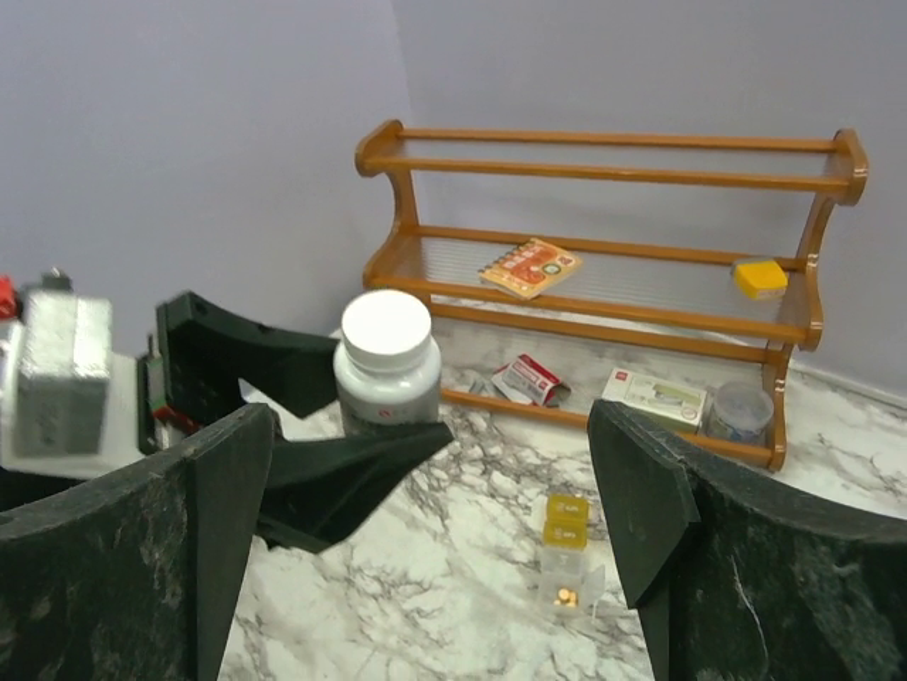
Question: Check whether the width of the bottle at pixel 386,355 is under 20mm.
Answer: No.

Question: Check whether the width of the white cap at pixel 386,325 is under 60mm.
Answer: Yes.

